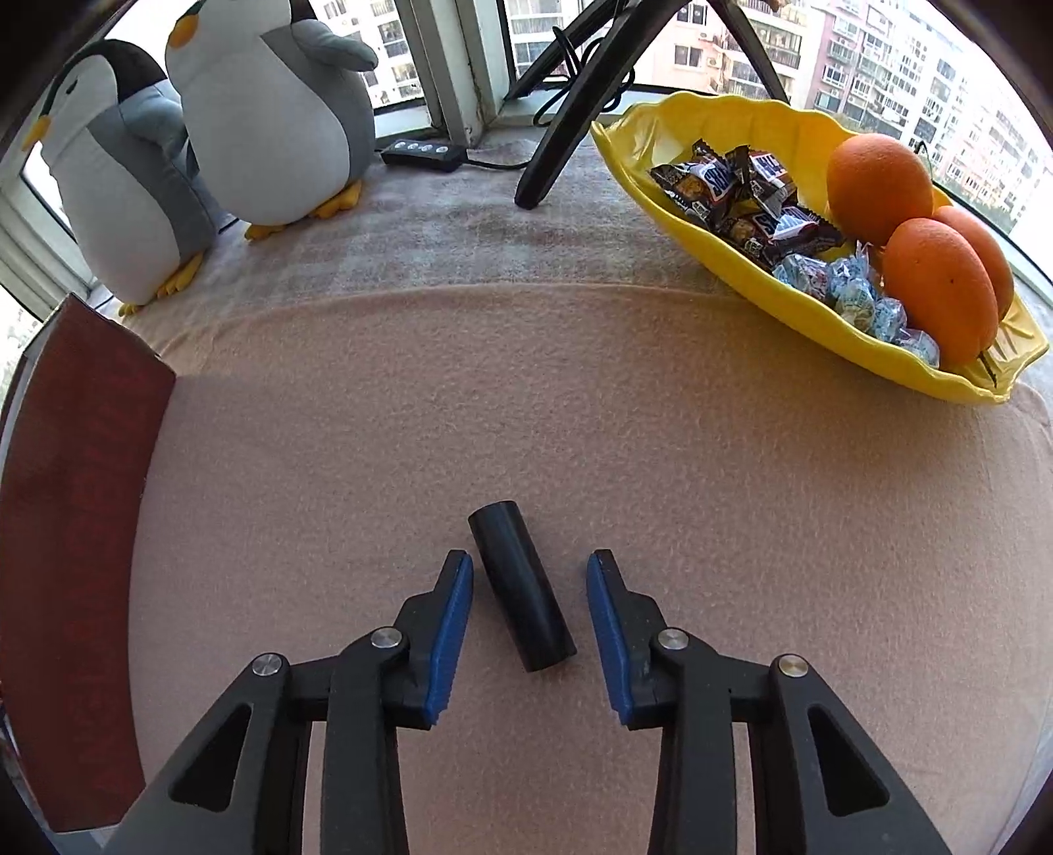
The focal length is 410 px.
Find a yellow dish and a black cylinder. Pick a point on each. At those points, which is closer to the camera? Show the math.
Yellow dish: pixel (652, 135), depth ≈ 14.4 cm
Black cylinder: pixel (517, 577), depth ≈ 11.5 cm
Comparison: 11.5 < 14.4
Answer: black cylinder
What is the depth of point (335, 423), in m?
0.15
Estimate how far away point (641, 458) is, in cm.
13.6
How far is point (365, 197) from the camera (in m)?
0.22
